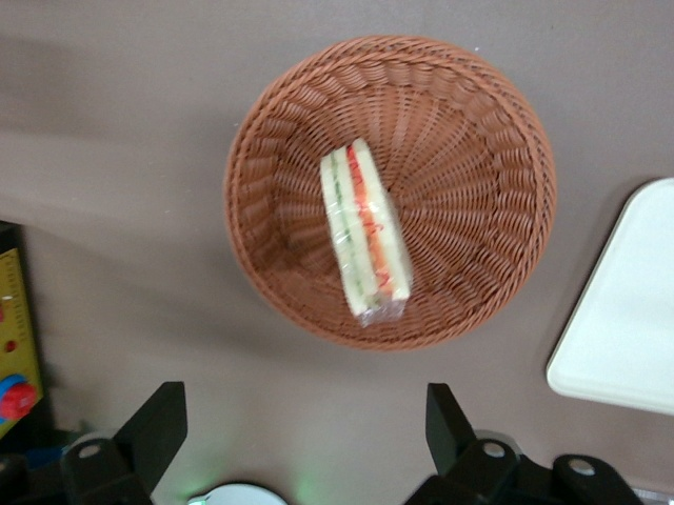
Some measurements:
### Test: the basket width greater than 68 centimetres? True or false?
false

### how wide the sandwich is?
roughly 5.6 centimetres

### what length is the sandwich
roughly 15.7 centimetres

